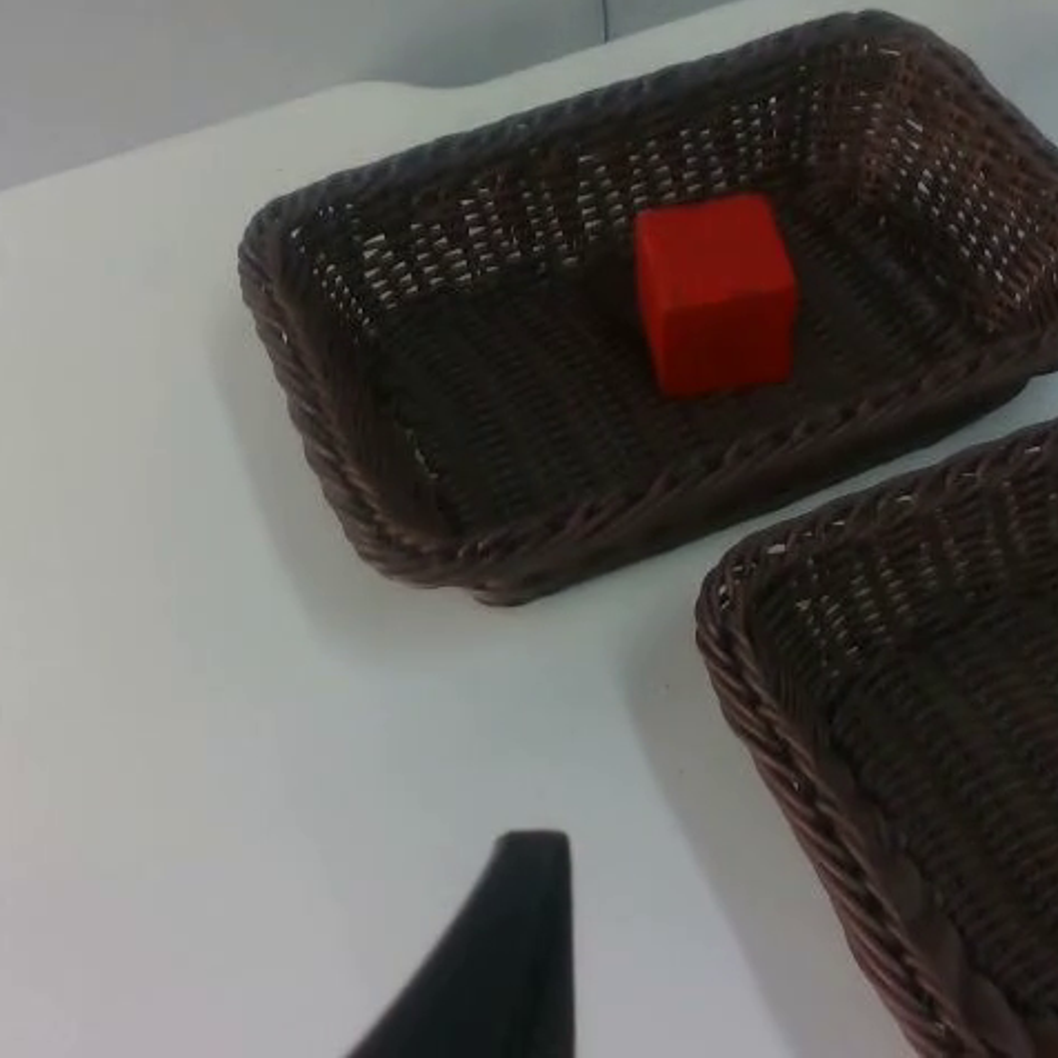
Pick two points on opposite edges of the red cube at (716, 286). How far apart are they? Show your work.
Actual size: about 6.8 cm
Edge pixels: (703, 203), (732, 387)
Size in pixels = sqrt((732 - 703)^2 + (387 - 203)^2) = 186 px
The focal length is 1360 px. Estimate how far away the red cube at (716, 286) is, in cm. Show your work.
Distance = focal length * actual size / size in pixels = 1360 * 6.8 / 186 = 49.7 cm
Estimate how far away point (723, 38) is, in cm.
66.6
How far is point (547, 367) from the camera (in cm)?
52.9
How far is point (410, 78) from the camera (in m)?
0.67
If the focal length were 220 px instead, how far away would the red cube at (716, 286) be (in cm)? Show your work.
Distance = focal length * actual size / size in pixels = 220 * 6.8 / 186 = 8.0 cm
